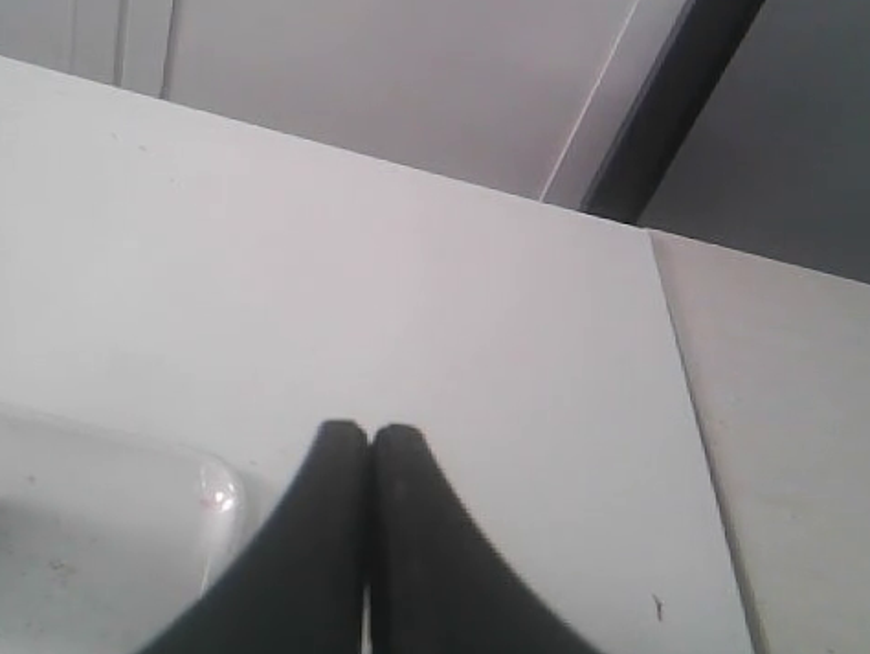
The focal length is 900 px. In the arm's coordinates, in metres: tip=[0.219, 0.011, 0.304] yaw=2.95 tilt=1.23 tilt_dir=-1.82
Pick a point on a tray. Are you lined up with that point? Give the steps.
Tray: pixel (136, 495)
Going straight down, the gripper lands: below the picture
Error right in the picture ≈ -0.057 m
Error up in the picture ≈ 0.201 m
Picture right, in the arm's axes = (cos(yaw), sin(yaw)) = (cos(2.95), sin(2.95)) = (-0.982, 0.190)
Picture up, in the arm's axes = (-sin(yaw), cos(yaw)) = (-0.190, -0.982)
Move = error right · picture right + error up · picture up = -0.057 · (-0.982, 0.190) + 0.201 · (-0.190, -0.982) = (0.018, -0.208) m
Goal = tip + move = (0.219, 0.011) + (0.018, -0.208) = (0.237, -0.197) m
Length of the move = √(0.018² + (-0.208)²) = 0.209 m
Lined up (within 0.02 m)? 0.209 ≥ 0.02, so no
